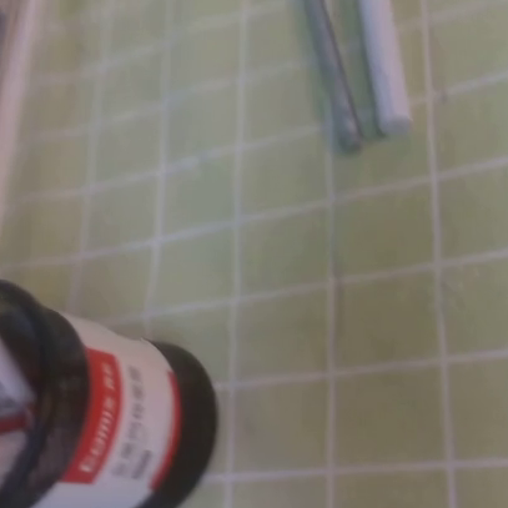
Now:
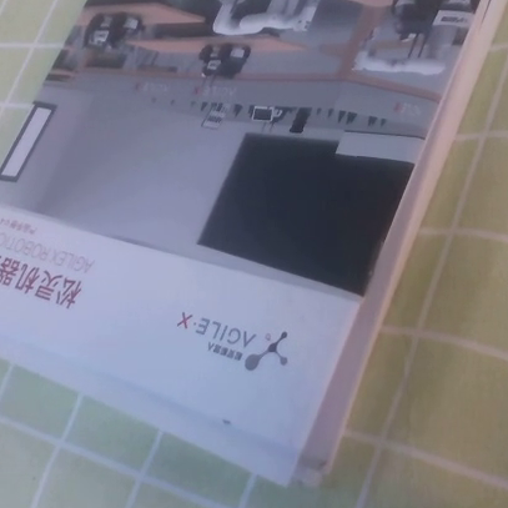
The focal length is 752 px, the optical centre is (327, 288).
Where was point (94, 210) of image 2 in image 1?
out of view
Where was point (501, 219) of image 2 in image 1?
[36, 182]
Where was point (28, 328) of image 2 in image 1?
out of view
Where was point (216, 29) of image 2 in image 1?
out of view
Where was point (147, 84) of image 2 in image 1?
out of view
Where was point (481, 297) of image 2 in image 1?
[33, 232]
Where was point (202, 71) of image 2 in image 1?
out of view
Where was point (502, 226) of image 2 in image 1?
[37, 186]
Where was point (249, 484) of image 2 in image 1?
out of view
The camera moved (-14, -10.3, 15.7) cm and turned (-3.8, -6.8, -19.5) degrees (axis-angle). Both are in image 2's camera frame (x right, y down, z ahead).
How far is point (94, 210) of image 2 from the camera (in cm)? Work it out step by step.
In image 1: out of view, so can't triangulate
Depth: about 32.3 cm
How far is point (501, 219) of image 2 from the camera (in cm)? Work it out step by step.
In image 1: (36, 182)
Lens distortion: small
Without the rotation = (36, 182) rotated by (3.8, 6.8, 19.5) degrees = (188, 61)
Shift in x = 188 - 501 = -313 px
Pixels from centre = 188 - 327 = -139 px
Depth = (focal length * move right - pixels from centre * move ahead) / shift = (752 * (-14) - (-139) * 15.7) / (-313) = (-10528 - (-2182.3)) / (-313) = -8345.7 / (-313) = 26.7 cm
